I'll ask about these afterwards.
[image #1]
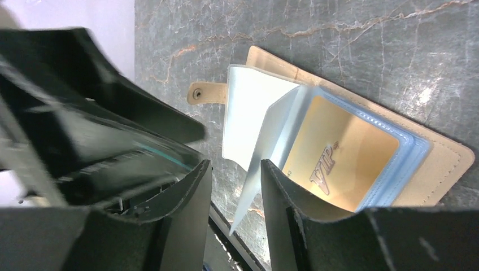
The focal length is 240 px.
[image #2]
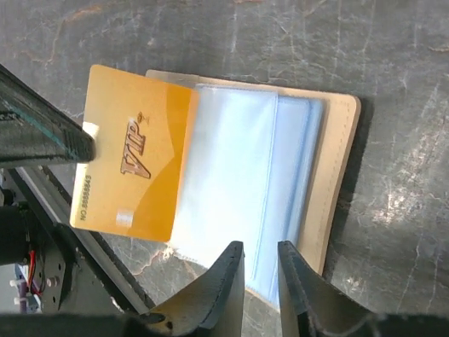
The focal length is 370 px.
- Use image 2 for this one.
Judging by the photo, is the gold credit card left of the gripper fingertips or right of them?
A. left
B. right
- A. left
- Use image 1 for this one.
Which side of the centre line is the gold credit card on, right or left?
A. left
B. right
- B. right
